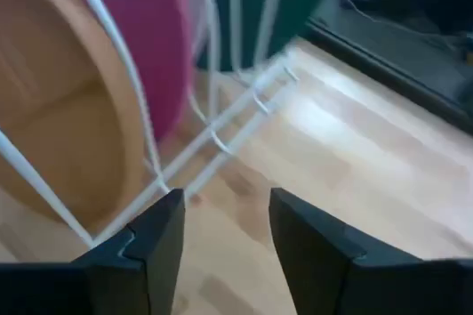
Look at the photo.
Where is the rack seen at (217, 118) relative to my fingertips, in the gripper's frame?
left: 0.2 centimeters, down: 2.0 centimeters, forward: 21.2 centimeters
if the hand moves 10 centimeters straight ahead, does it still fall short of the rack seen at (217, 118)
yep
